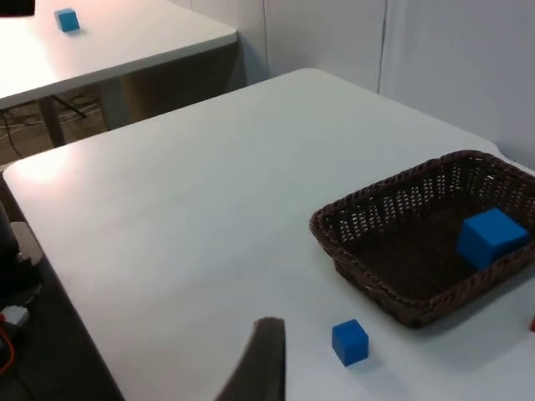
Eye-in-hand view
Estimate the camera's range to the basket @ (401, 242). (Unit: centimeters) 65.3cm
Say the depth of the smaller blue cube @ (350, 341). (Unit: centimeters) 51.0cm
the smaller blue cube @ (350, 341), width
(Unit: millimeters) 39mm
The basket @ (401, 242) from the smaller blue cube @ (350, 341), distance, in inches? 7.5in
